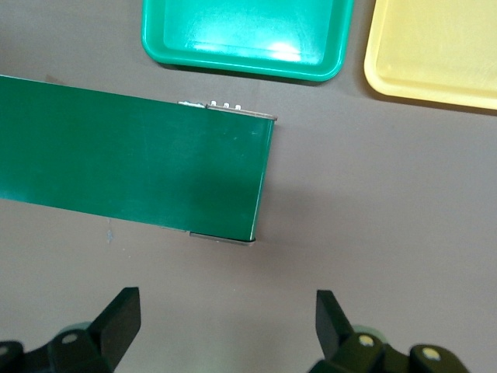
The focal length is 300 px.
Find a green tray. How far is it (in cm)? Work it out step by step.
Position in the image: (247, 35)
Opposite edges: (141, 41), (347, 41)
Apparent size = 347 - 141 = 206 px
Actual size ≈ 25.3 cm
Depth = focal length × actual size / apparent size = 300 × 25.3 / 206 = 36.8 cm
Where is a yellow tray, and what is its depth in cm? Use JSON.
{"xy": [435, 47], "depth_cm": 37.7}
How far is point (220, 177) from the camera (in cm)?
35.5
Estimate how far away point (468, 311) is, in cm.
45.2
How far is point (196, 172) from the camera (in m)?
0.35
